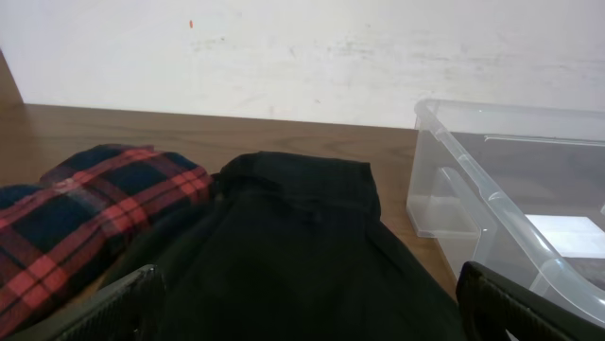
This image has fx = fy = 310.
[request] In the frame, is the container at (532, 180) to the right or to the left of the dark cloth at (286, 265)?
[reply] right
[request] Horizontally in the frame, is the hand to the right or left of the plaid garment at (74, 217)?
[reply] right
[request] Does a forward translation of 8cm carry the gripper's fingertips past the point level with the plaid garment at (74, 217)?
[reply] Nope
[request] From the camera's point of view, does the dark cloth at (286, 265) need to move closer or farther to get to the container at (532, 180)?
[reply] farther
